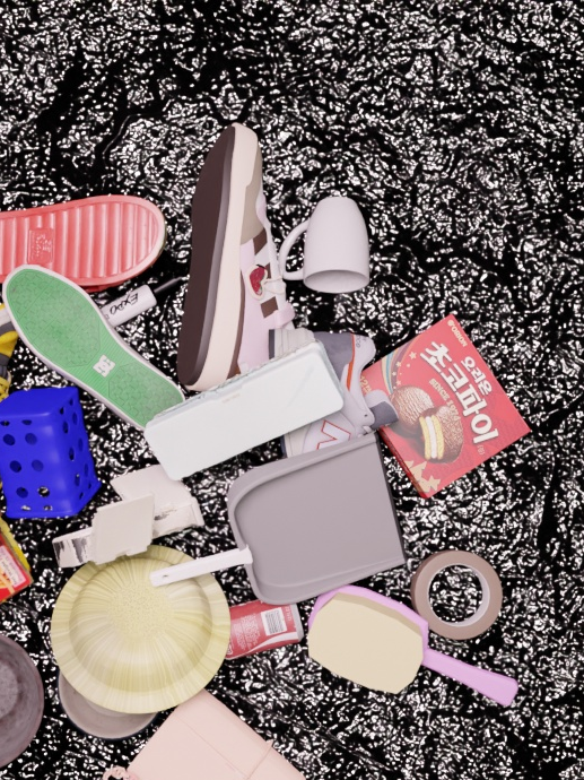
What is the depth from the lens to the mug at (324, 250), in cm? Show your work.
Edges: (332, 196), (332, 293)
Real size parallel to the image plane ≈ 10.8 cm
Size in pixels = 293 - 196 = 97 px
Focal length ≈ 1040 px
Depth = focal length * real size / size in pixels = 1040 * 10.8 / 97 = 115.8 cm
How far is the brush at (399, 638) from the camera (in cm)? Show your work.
Edges: (309, 612), (514, 699)
Real size parallel to the image plane ≈ 23.4 cm
Size in pixels = sqrt((514 - 309)^2 + (699 - 612)^2) = 223 px
Depth = focal length * real size / size in pixels = 1040 * 23.4 / 223 = 109.1 cm
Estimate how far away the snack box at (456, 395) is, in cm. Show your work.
Edges: (396, 348), (474, 468)
Real size parallel to the image plane ≈ 15.7 cm
Size in pixels = sqrt((474 - 396)^2 + (468 - 348)^2) = 143 px
Depth = focal length * real size / size in pixels = 1040 * 15.7 / 143 = 114.2 cm
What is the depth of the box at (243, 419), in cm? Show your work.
Edges: (154, 456), (335, 373)
Real size parallel to the image plane ≈ 19.8 cm
Size in pixels = sqrt((335 - 154)^2 + (456 - 373)^2) = 199 px
Depth = focal length * real size / size in pixels = 1040 * 19.8 / 199 = 103.5 cm
